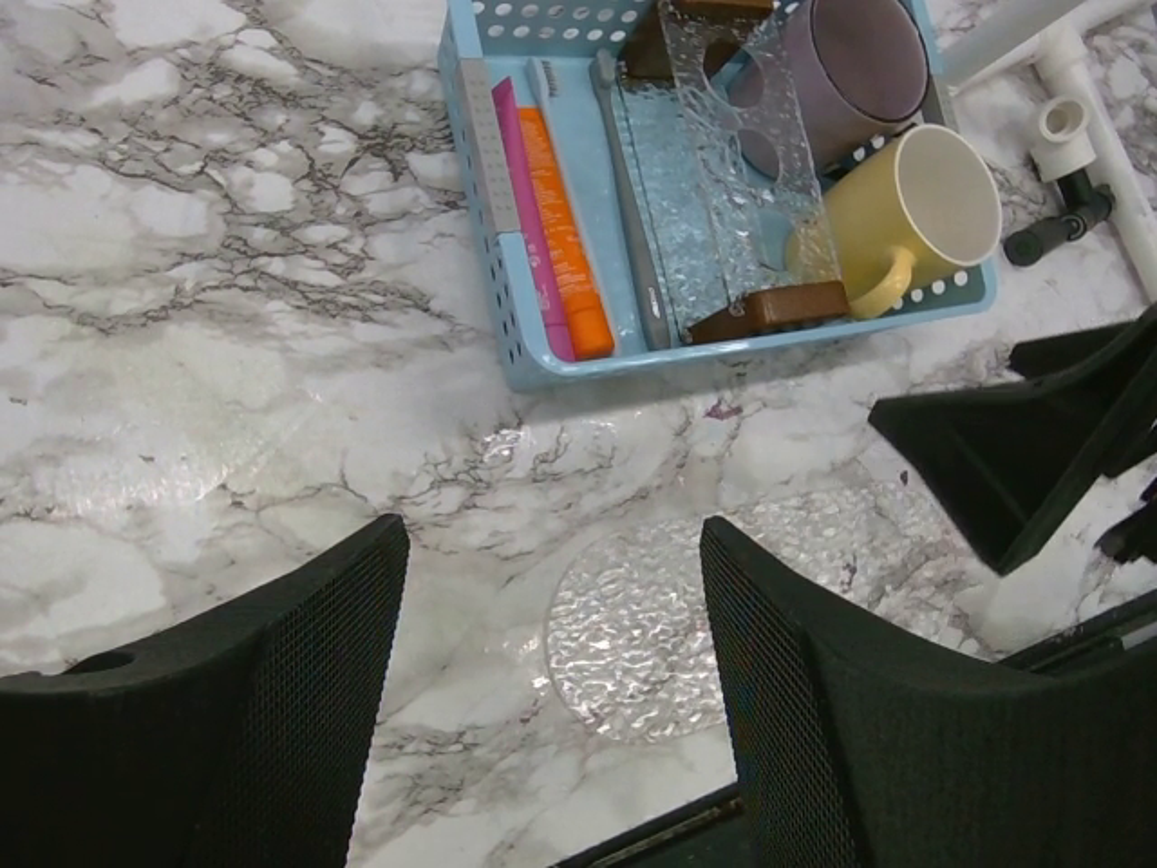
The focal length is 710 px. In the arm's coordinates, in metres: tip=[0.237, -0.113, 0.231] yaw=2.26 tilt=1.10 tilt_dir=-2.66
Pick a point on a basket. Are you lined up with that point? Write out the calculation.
Basket: pixel (572, 26)
Where the gripper would land if lowered straight down: (402, 557)
Offset right in the picture: about 0.072 m
Offset up in the picture: about 0.292 m
Picture right, in the arm's axes = (cos(yaw), sin(yaw)) = (cos(2.26), sin(2.26)) = (-0.636, 0.772)
Picture up, in the arm's axes = (-sin(yaw), cos(yaw)) = (-0.772, -0.636)
Move = offset right * picture right + offset up * picture up = 0.072 * (-0.636, 0.772) + 0.292 * (-0.772, -0.636) = (-0.271, -0.130) m
Goal = tip + move = (0.237, -0.113) + (-0.271, -0.130) = (-0.034, -0.243) m
Length of the move = sqrt((-0.271)^2 + (-0.130)^2) = 0.301 m
Lined up (within 0.02 m)? 0.301 >= 0.02, so no
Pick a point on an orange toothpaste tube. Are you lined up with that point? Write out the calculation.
Orange toothpaste tube: pixel (592, 339)
Where the gripper would land if lowered straight down: (402, 557)
Offset right in the picture: about 0.086 m
Offset up in the picture: about 0.112 m
Picture right, in the arm's axes = (cos(yaw), sin(yaw)) = (cos(2.26), sin(2.26)) = (-0.636, 0.772)
Picture up, in the arm's axes = (-sin(yaw), cos(yaw)) = (-0.772, -0.636)
Move = offset right * picture right + offset up * picture up = 0.086 * (-0.636, 0.772) + 0.112 * (-0.772, -0.636) = (-0.141, -0.005) m
Goal = tip + move = (0.237, -0.113) + (-0.141, -0.005) = (0.096, -0.118) m
Length of the move = sqrt((-0.141)^2 + (-0.005)^2) = 0.141 m
Lined up (within 0.02 m)? 0.141 >= 0.02, so no
